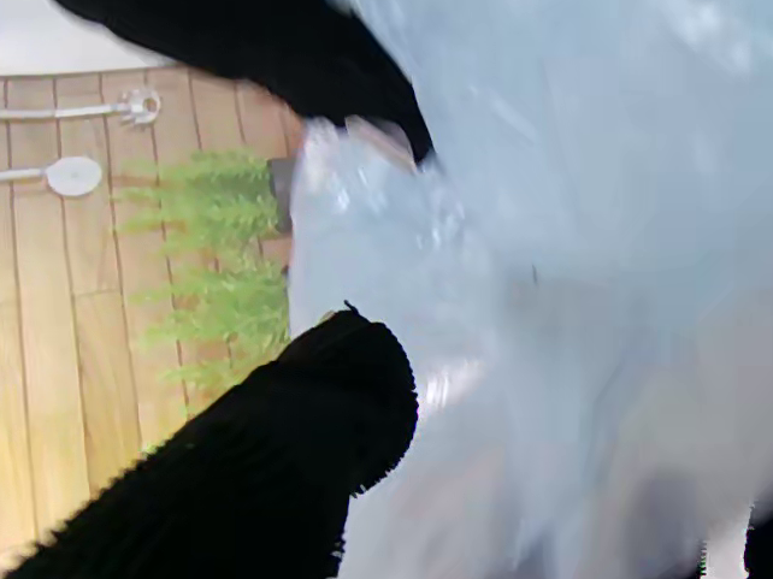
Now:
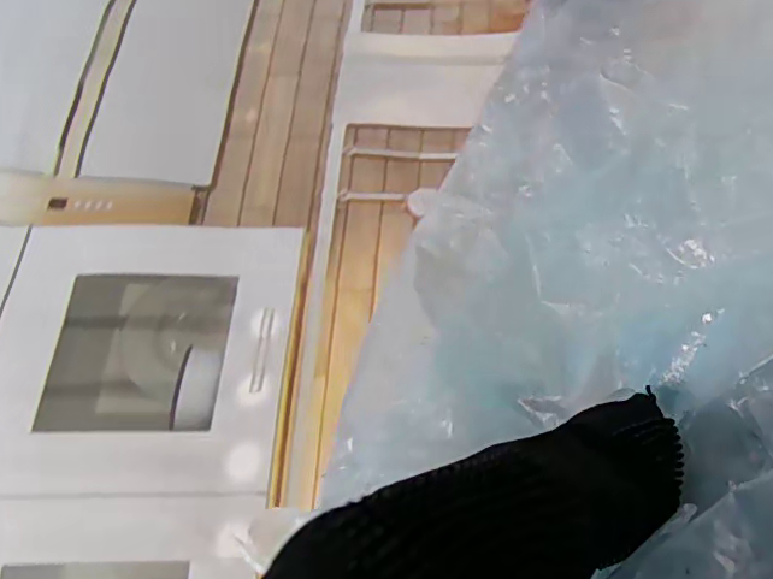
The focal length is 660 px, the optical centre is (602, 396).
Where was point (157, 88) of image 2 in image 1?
out of view
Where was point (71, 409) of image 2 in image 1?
out of view
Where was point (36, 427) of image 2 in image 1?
out of view
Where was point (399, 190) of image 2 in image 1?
[32, 165]
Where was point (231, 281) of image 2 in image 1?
out of view
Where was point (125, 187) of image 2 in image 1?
out of view
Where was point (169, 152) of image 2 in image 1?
out of view
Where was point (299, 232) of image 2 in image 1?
out of view
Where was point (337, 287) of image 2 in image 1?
out of view
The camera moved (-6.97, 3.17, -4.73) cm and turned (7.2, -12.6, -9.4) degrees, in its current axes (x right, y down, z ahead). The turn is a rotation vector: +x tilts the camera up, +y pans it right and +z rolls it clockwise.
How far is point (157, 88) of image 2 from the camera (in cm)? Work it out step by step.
Match in image 1: out of view, so can't triangulate
Depth ≈ 57.2 cm
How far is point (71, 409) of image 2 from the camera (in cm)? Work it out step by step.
Match in image 1: out of view, so can't triangulate
Depth ≈ 45.7 cm
